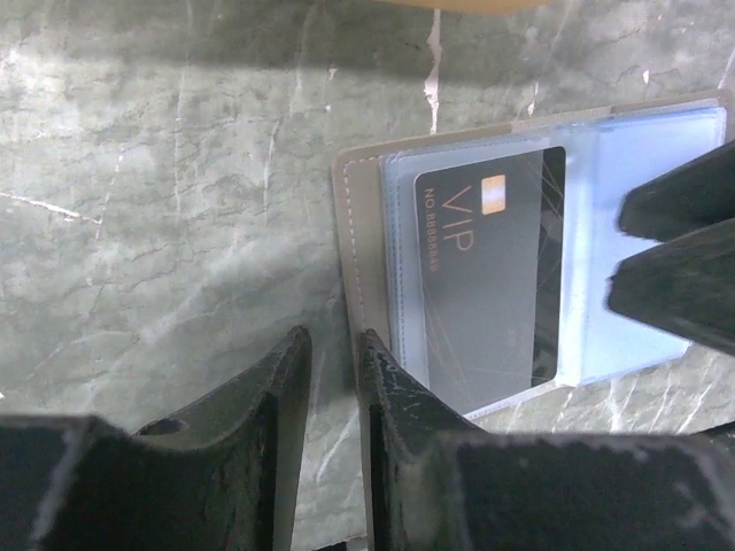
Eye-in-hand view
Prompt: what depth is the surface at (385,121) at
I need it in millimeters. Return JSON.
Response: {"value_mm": 143}

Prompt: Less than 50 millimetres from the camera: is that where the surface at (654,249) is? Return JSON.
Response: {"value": false}

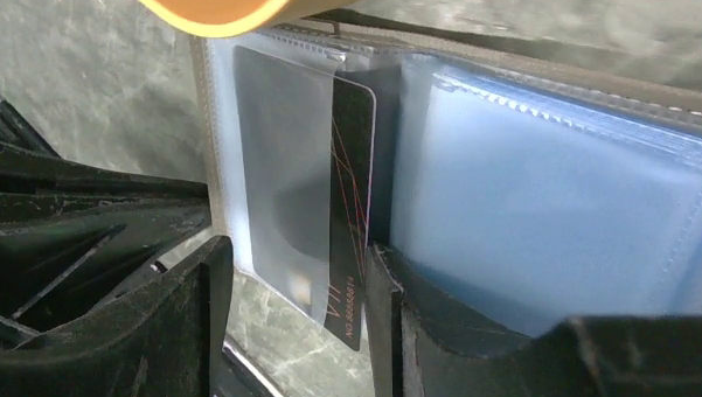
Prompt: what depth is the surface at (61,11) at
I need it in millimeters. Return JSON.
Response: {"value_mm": 227}

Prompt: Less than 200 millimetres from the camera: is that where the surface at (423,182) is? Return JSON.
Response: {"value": true}

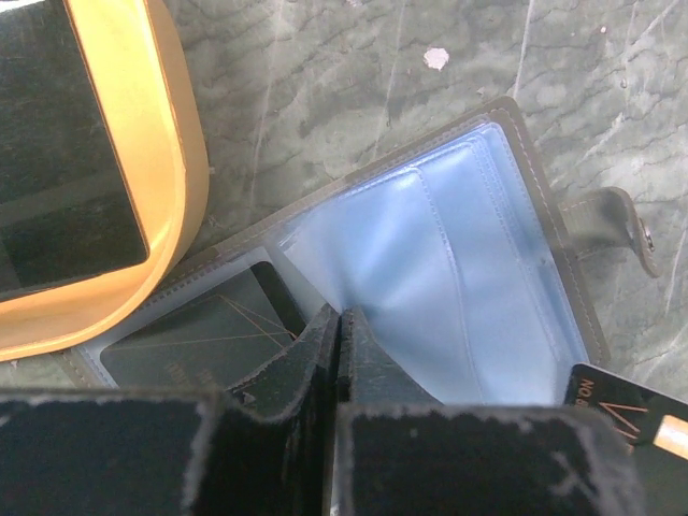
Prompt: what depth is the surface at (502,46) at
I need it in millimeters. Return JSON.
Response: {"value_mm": 141}

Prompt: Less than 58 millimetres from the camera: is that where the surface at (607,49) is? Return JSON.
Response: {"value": false}

